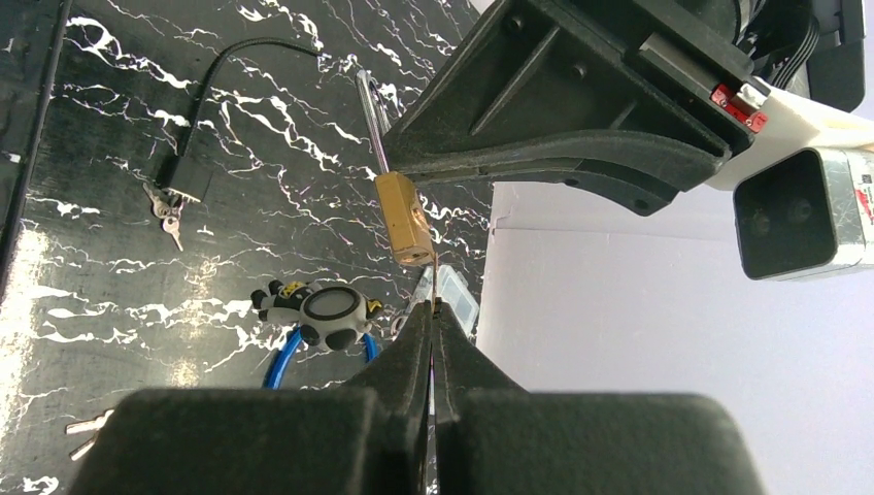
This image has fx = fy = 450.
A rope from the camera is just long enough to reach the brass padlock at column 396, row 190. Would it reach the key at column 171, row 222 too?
no
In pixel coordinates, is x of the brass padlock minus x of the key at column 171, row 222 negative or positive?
positive
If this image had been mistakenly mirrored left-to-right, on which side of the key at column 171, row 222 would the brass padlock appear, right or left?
left
